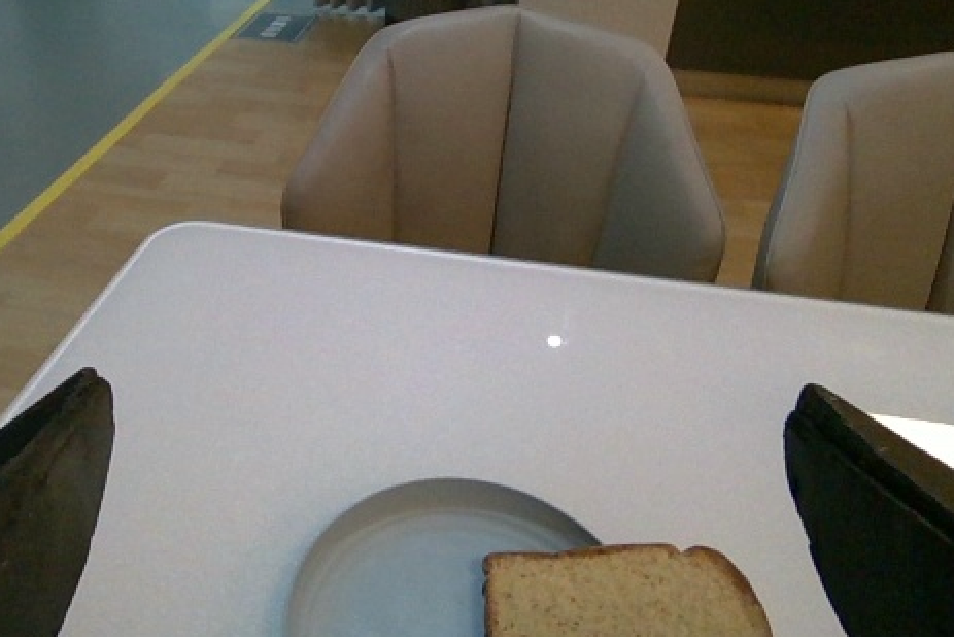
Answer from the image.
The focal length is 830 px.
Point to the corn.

corn not found

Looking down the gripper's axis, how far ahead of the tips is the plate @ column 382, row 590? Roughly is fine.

~23 centimeters

